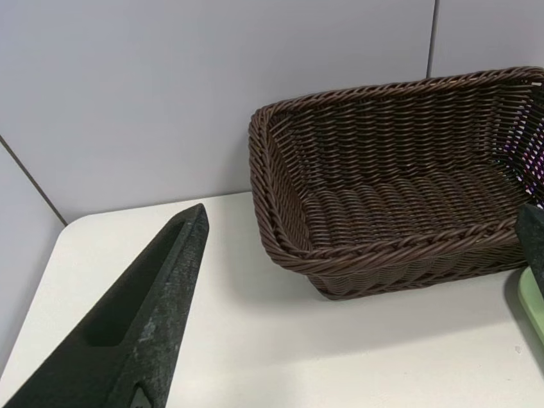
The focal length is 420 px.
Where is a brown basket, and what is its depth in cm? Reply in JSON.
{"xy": [401, 167], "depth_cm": 44.0}
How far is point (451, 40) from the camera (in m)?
0.38
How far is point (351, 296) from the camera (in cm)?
35.1
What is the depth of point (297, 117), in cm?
39.1
